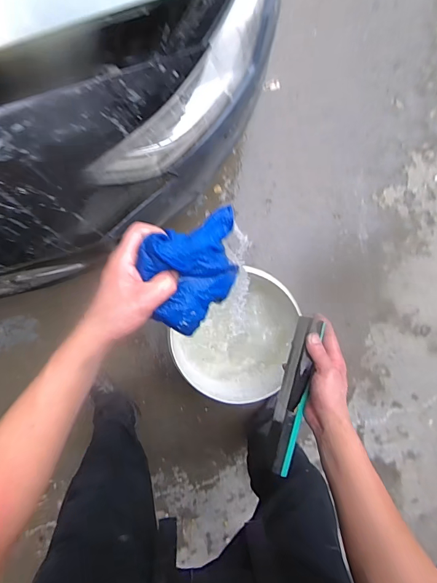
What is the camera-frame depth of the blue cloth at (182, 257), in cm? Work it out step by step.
Edges: (230, 205), (184, 335)
Real span parallel to the image plane ≈ 15.5 cm
Span in the image = √((230 − 184)² + (335 − 205)²) = 138 px
Focal length ≈ 360 px
Depth = focal length × real span ÷ span in the image = 360 × 15.5 ÷ 138 = 40.4 cm
